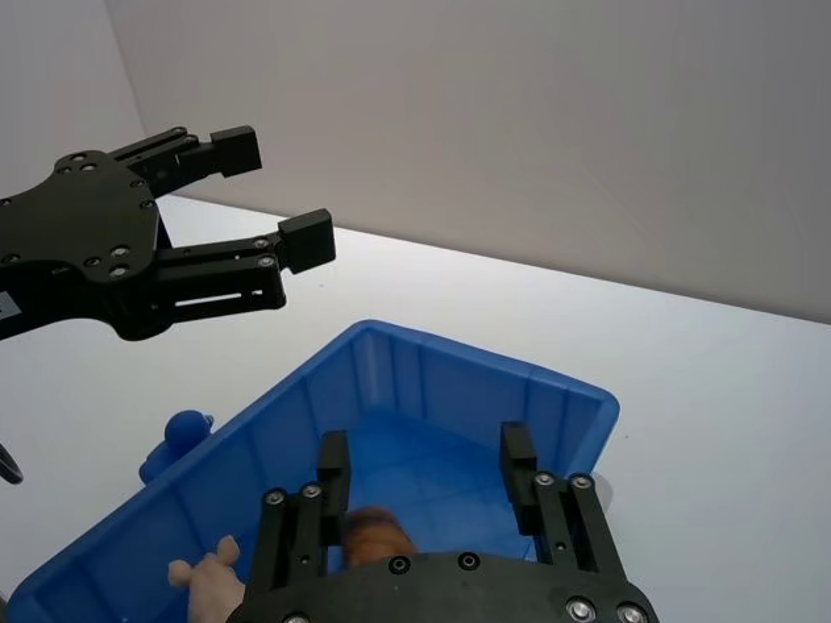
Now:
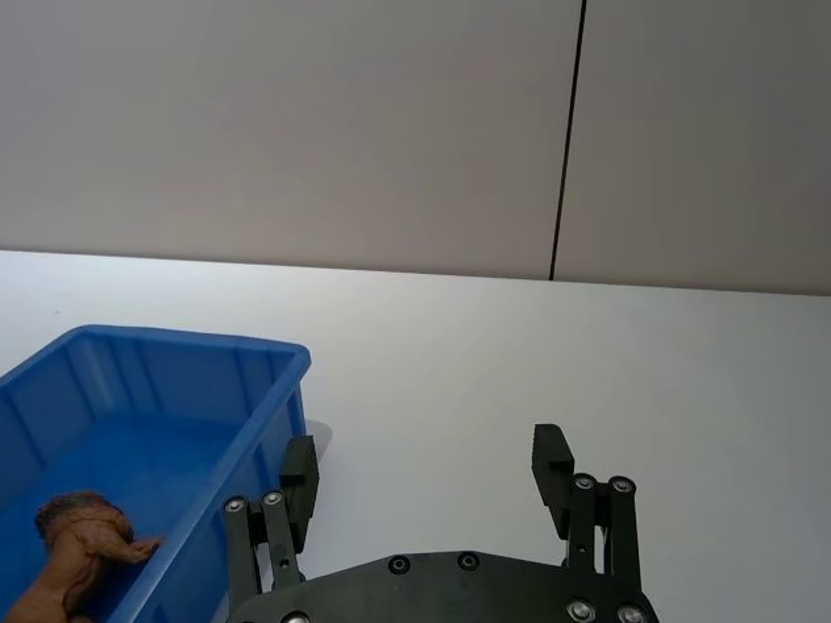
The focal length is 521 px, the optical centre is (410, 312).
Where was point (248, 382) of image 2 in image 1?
[531, 416]
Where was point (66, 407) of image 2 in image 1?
[344, 400]
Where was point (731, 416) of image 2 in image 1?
out of view
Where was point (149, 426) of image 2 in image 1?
[413, 432]
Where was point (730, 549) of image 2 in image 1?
out of view
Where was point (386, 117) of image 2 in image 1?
[709, 112]
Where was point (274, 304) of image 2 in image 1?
[533, 313]
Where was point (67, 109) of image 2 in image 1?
[355, 89]
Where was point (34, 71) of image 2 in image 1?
[334, 51]
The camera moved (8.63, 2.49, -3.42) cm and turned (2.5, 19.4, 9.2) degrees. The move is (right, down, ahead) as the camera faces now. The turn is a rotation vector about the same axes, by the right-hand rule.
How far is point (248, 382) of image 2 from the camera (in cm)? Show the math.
In image 1: (531, 416)
Lens distortion: small
Corrected for the turn = (531, 416) rotated by (-2.5, -19.4, -9.2) degrees = (370, 431)
Shift in x = 370 - 248 = 122 px
Pixels from centre = 370 - 410 = -40 px
Depth = (focal length * move right - pixels from centre * move ahead) / shift = (521 * 8.63 - (-40) * (-3.42)) / 122 = (4496.23 - 136.8) / 122 = 4359.43 / 122 = 35.7 cm
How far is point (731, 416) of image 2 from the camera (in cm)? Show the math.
In image 1: out of view, so can't triangulate
Depth: about 37.9 cm
